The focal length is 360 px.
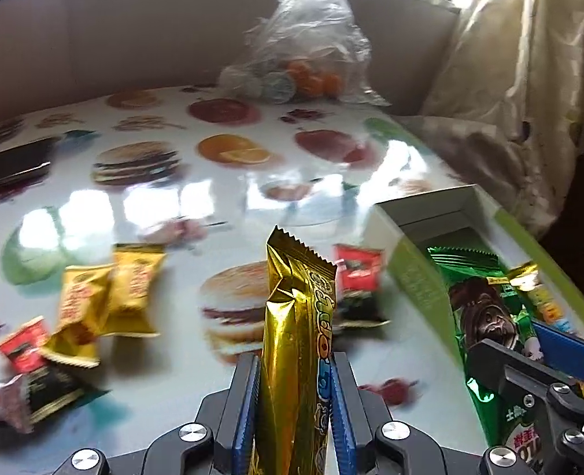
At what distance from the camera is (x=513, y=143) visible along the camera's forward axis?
2.027 ft

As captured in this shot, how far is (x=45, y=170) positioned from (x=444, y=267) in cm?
38.0

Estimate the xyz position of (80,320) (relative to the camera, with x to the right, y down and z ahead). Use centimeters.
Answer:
(-12.7, 4.7, 18.2)

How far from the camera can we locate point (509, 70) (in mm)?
612

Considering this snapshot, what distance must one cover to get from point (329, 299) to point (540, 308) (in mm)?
233

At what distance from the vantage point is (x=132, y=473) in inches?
2.44

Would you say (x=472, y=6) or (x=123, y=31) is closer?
(x=123, y=31)

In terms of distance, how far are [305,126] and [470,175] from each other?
1.252 ft

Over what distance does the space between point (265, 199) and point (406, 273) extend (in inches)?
5.51

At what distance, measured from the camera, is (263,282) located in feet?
0.821

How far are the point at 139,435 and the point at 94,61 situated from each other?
1.748 feet

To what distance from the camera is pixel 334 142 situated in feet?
1.395

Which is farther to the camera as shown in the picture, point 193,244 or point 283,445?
point 193,244

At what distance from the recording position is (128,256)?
0.756ft

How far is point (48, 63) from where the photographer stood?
409mm

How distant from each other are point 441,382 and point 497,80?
714 mm

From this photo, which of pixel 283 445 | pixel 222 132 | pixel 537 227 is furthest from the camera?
pixel 537 227

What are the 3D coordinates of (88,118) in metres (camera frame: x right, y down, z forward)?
(-0.270, -0.166, 0.405)

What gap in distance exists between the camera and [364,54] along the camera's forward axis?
439 millimetres

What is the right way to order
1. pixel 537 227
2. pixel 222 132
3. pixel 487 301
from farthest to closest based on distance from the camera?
pixel 537 227
pixel 222 132
pixel 487 301

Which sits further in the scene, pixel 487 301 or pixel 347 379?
pixel 487 301

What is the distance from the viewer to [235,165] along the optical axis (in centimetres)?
35.5

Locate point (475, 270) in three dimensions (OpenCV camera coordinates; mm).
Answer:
(92, 15, 162)
